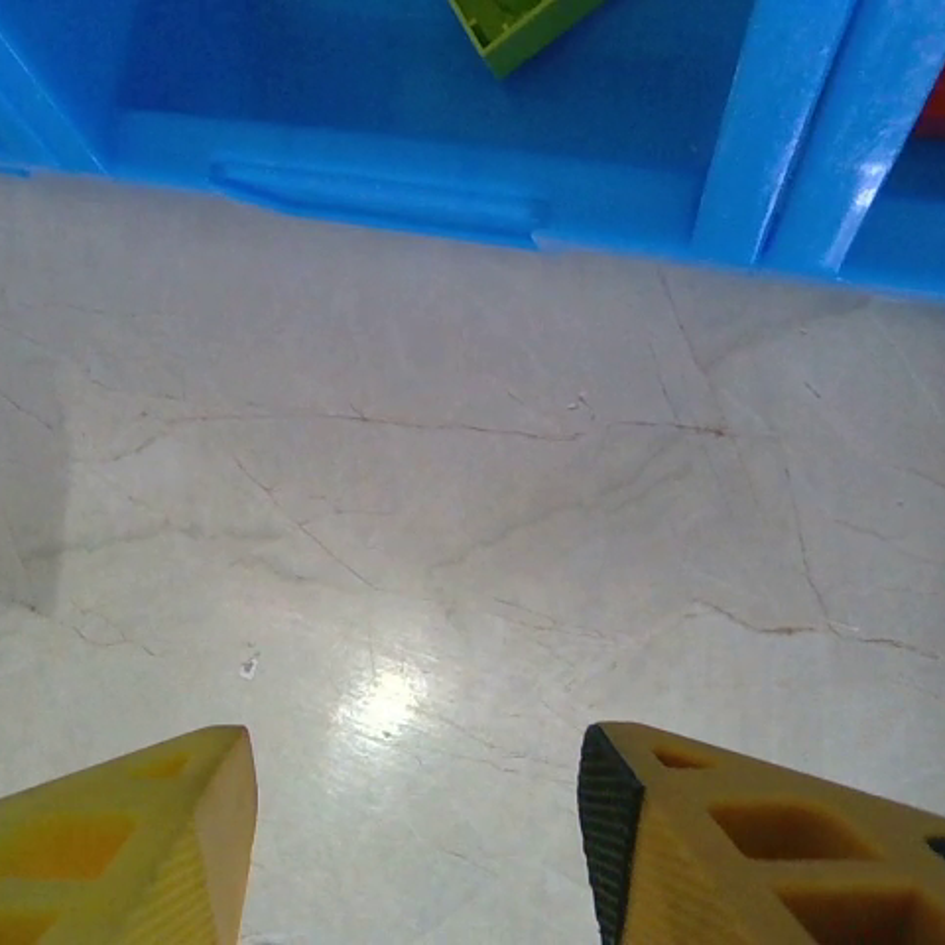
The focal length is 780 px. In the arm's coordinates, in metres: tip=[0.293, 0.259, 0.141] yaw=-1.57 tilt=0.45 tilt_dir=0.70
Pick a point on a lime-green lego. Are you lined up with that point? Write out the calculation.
Lime-green lego: pixel (508, 30)
Where the gripper would land: (554, 550)
Offset right in the picture ≈ -0.009 m
Offset up in the picture ≈ 0.126 m
Picture right, in the arm's axes = (cos(yaw), sin(yaw)) = (cos(-1.57), sin(-1.57)) = (0.001, -1.000)
Picture up, in the arm's axes = (-sin(yaw), cos(yaw)) = (1.000, 0.001)
Move = offset right × picture right + offset up × picture up = -0.009 × (0.001, -1.000) + 0.126 × (1.000, 0.001) = (0.126, 0.009) m
Target = tip + move = (0.293, 0.259) + (0.126, 0.009) = (0.419, 0.268) m
Distance to move = √(0.126² + 0.009²) = 0.126 m
Lined up (within 0.02 m)? 0.126 ≥ 0.02, so no
